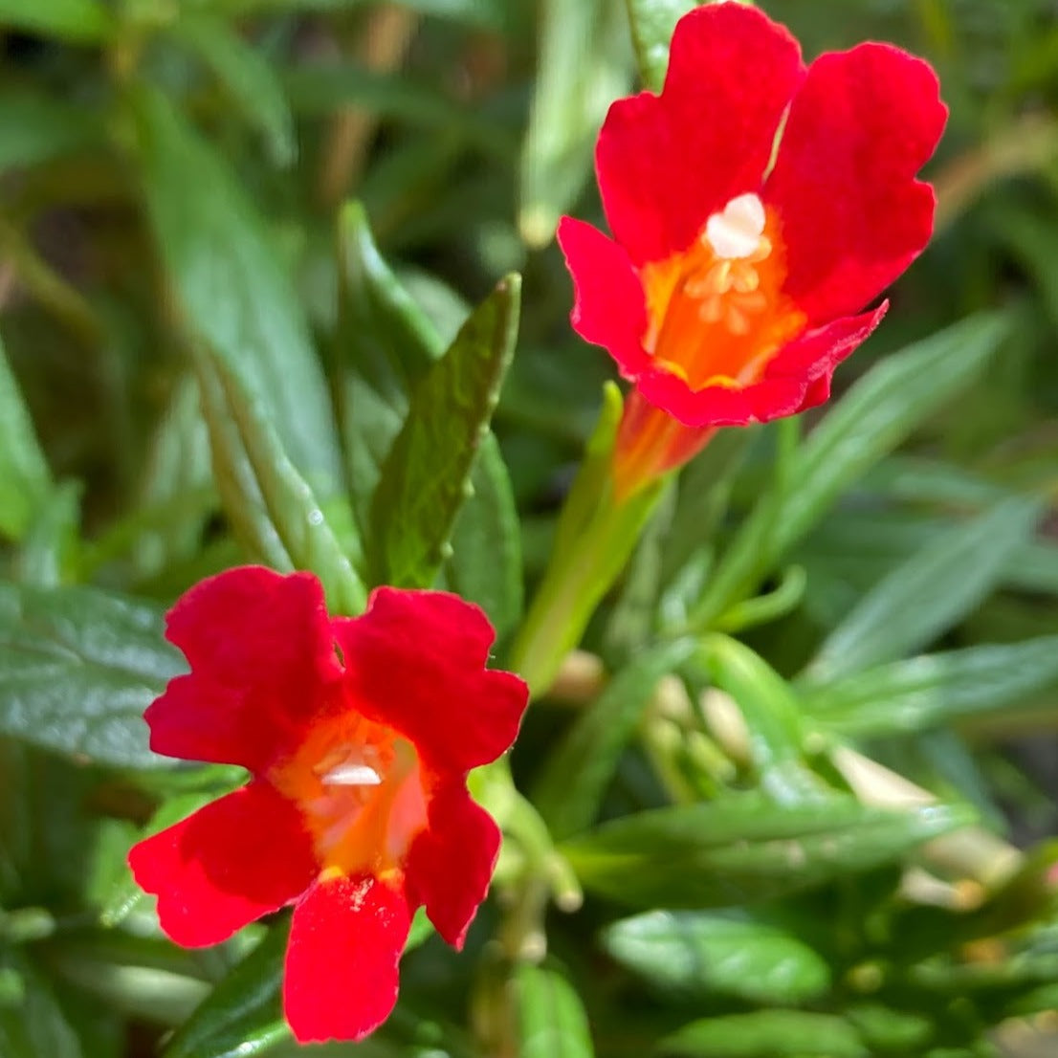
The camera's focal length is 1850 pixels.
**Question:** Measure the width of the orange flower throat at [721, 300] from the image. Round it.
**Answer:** 1 centimetre

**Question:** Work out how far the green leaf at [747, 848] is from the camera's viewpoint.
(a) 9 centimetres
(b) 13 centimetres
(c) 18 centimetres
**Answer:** b

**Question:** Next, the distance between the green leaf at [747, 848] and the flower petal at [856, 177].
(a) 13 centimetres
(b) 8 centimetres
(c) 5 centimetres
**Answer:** c

